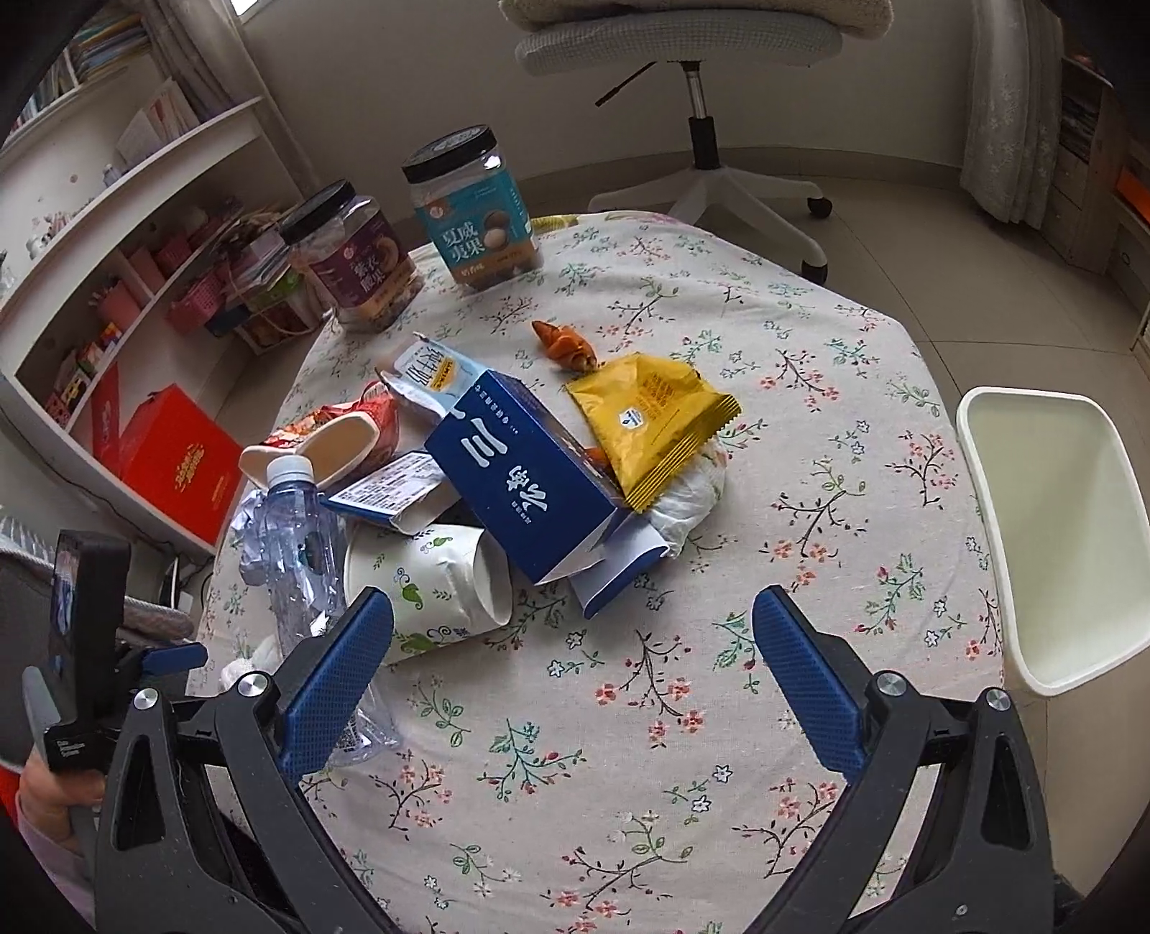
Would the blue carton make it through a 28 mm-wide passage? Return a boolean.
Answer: False
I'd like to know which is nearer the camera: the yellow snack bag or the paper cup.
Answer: The paper cup
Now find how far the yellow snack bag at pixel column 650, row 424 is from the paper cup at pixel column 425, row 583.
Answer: About 150 mm
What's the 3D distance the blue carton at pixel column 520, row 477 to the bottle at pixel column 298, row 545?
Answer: About 133 mm
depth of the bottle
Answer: About 209 mm
